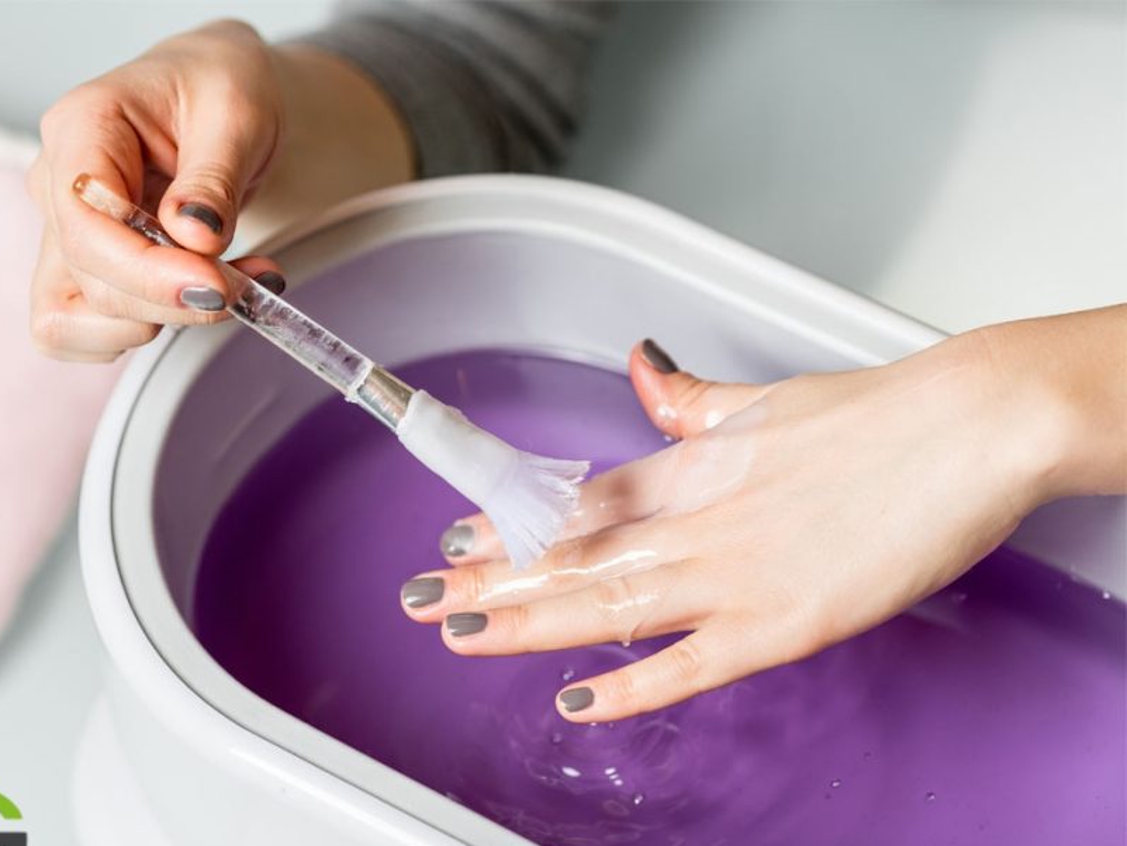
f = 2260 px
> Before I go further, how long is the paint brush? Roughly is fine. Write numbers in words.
seventeen centimetres
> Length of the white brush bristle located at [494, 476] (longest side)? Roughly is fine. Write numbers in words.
six centimetres
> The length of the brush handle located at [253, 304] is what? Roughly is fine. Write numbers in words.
twelve centimetres
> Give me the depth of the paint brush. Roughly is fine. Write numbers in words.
sixty-six centimetres
